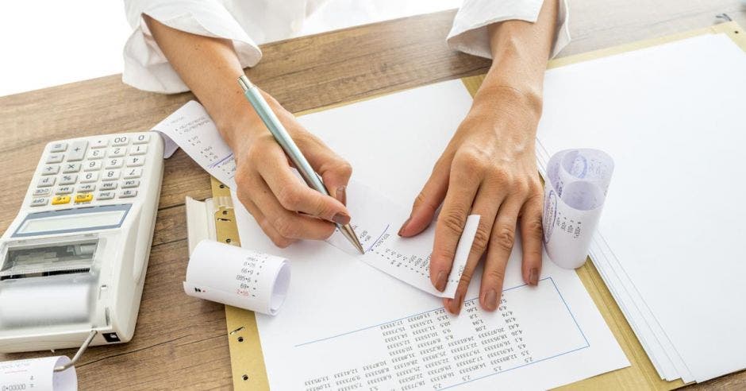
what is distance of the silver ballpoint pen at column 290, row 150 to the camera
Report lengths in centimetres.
about 67.5 centimetres
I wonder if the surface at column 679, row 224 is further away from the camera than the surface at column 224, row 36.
nope
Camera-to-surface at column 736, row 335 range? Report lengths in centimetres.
about 60.1 centimetres
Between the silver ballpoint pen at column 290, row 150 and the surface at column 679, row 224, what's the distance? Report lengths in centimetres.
about 25.8 centimetres
